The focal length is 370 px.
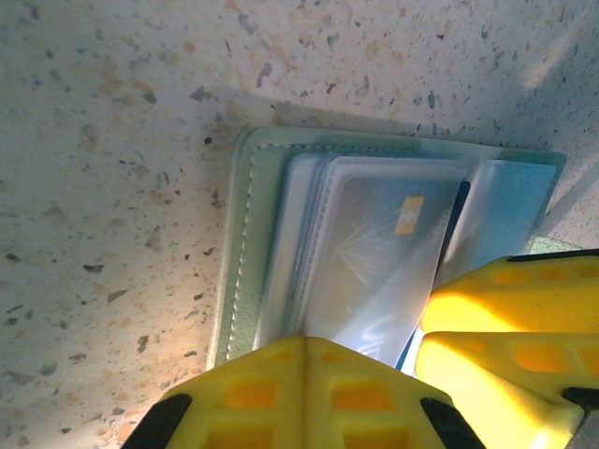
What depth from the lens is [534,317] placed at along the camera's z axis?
0.111 m

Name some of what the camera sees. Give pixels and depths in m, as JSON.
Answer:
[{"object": "gold chip", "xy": [409, 215], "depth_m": 0.104}]

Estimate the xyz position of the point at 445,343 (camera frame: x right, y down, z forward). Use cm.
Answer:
(3.9, 3.2, 9.7)

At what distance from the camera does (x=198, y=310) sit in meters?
0.084

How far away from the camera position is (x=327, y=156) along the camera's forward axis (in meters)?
0.080

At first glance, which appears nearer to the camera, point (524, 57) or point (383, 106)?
point (383, 106)

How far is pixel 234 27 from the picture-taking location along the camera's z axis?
0.214 ft

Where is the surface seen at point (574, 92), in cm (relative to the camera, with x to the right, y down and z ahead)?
(11.6, -5.6, 15.3)

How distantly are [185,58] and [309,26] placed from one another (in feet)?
0.088

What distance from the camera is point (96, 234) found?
65mm

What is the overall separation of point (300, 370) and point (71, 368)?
0.046 metres

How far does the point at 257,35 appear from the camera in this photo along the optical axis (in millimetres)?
68

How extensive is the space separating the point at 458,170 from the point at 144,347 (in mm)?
99

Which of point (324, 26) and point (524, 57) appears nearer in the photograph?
point (324, 26)

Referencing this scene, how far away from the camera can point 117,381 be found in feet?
0.258

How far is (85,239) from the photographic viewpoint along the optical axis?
64mm

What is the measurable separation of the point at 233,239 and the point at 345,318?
44 mm

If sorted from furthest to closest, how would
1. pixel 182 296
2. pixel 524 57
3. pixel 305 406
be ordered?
pixel 524 57 > pixel 182 296 > pixel 305 406
